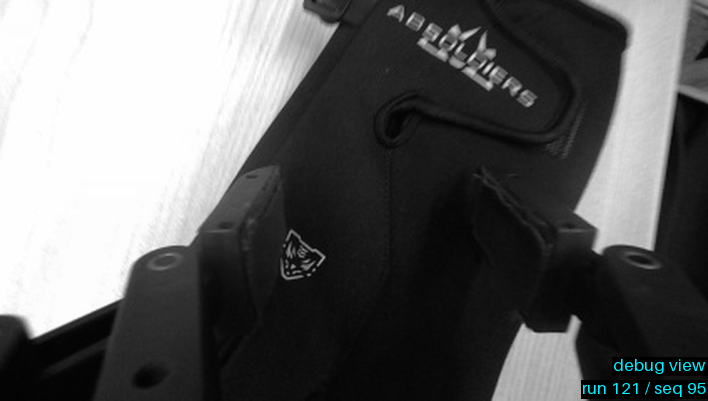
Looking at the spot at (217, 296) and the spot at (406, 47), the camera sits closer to the spot at (217, 296).
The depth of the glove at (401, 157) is 0.097 m.
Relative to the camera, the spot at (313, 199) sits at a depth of 0.096 m.
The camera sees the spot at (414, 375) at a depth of 0.099 m.
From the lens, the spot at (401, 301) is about 0.098 m away.
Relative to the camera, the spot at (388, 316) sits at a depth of 0.097 m.
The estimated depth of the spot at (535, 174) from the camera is 0.102 m.
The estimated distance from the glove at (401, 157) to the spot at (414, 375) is 0.059 m.
